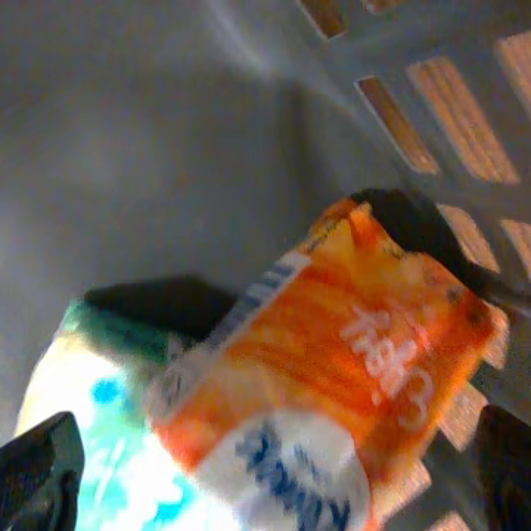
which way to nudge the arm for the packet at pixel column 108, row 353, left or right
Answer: left
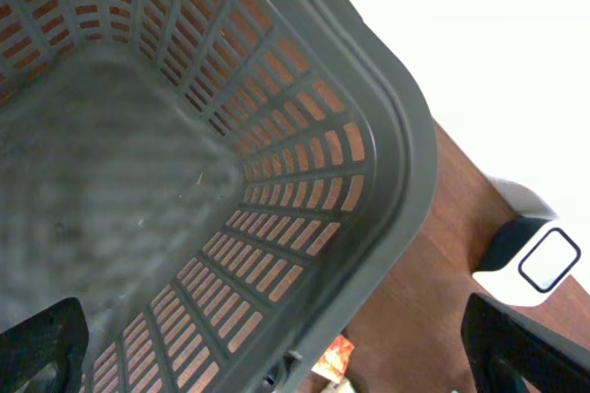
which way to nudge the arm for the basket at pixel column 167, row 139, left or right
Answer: left
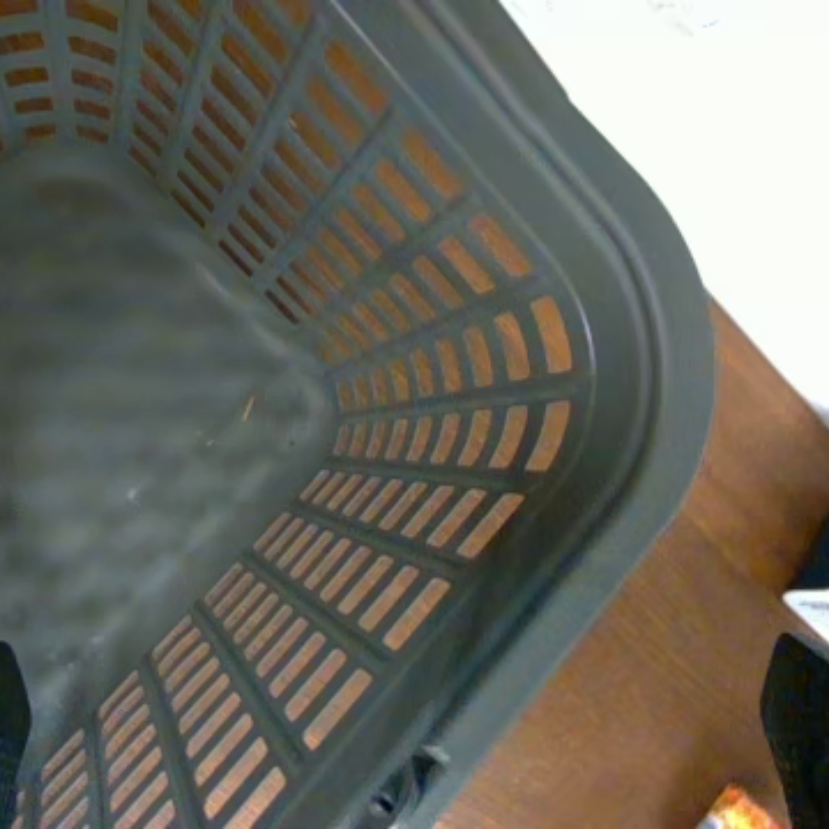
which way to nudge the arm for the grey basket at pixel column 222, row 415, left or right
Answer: left
